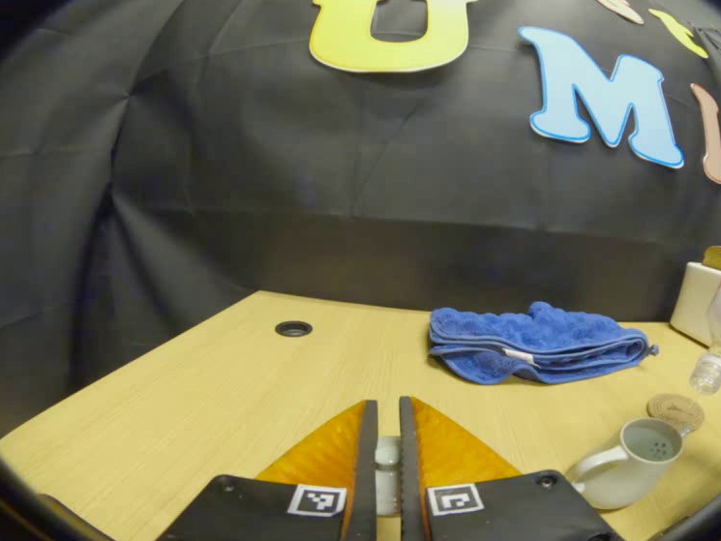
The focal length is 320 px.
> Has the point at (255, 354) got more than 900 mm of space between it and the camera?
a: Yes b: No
b: No
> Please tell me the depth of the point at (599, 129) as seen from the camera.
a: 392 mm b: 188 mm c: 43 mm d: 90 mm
a: 392 mm
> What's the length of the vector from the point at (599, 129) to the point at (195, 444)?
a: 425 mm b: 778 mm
b: 778 mm
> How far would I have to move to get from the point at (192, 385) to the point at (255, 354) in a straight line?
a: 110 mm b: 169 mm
a: 110 mm
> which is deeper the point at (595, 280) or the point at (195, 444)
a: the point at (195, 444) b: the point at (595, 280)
b: the point at (595, 280)
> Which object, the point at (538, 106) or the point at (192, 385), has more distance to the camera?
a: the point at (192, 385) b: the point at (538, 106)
b: the point at (538, 106)
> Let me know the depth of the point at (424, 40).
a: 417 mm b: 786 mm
a: 417 mm
